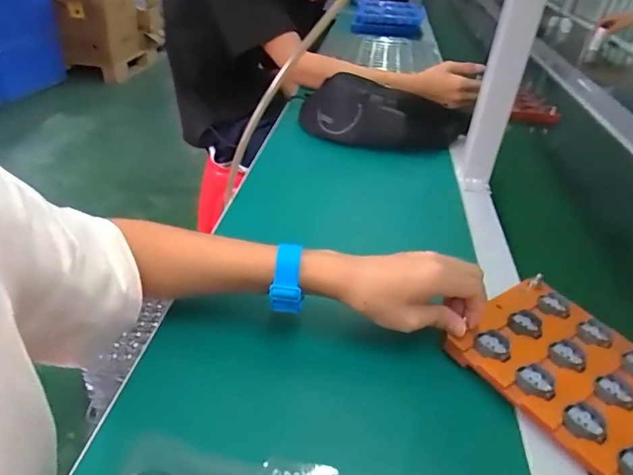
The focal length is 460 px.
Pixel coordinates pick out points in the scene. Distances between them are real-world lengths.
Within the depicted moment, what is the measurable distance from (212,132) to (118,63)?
6.179 feet

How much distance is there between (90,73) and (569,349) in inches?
110.57

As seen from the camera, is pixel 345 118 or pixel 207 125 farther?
pixel 207 125

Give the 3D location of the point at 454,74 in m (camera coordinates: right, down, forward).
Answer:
(0.261, -0.308, 0.865)

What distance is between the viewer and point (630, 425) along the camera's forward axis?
1.108ft

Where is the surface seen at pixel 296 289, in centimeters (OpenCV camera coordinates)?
(-1.6, 4.2, 36.6)

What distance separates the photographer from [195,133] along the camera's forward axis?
113.2cm

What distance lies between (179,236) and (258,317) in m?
0.101

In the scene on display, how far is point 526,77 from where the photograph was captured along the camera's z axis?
1.022m

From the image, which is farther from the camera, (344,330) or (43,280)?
(344,330)

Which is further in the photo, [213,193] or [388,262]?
[213,193]

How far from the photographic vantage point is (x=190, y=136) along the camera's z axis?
1.155 metres

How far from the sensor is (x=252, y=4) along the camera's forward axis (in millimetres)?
1100

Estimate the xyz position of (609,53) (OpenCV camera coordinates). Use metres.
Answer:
(1.169, -0.735, 1.828)

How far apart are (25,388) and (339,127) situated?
63.1 centimetres

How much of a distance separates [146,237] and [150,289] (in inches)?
1.81

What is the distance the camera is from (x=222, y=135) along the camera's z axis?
1.034 meters

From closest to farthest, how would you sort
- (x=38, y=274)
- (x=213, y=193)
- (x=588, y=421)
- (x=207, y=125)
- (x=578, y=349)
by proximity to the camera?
(x=38, y=274) → (x=588, y=421) → (x=578, y=349) → (x=207, y=125) → (x=213, y=193)

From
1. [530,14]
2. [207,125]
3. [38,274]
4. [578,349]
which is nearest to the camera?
[38,274]

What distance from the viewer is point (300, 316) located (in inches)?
16.19

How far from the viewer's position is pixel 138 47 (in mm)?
2596

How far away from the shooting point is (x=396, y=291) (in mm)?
363

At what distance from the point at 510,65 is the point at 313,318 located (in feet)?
1.845
